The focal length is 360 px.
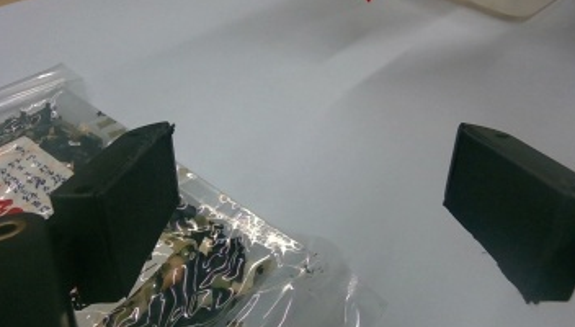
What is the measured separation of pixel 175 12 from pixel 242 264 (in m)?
0.268

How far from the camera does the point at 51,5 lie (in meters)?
0.333

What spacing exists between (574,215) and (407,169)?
0.142 metres

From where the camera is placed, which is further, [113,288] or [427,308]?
[427,308]

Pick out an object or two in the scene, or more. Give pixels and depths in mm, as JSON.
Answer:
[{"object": "seaweed bag", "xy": [214, 283], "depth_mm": 148}]

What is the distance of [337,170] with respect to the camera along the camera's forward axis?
205 millimetres

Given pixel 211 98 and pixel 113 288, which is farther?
pixel 211 98

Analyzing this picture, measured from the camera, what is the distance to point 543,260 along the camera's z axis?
0.235 feet

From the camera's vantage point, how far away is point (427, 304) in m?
0.155

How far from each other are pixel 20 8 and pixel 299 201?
333 millimetres

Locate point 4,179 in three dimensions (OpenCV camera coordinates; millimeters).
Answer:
(-141, 8, 176)

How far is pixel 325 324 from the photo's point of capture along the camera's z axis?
146 mm

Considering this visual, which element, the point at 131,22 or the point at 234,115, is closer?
the point at 234,115

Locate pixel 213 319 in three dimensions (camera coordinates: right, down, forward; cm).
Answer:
(-2.9, 6.1, 13.8)

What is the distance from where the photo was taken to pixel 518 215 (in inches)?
3.03

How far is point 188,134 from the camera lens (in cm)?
22.2

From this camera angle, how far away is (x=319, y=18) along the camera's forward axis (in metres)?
0.329

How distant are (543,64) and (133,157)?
330 mm
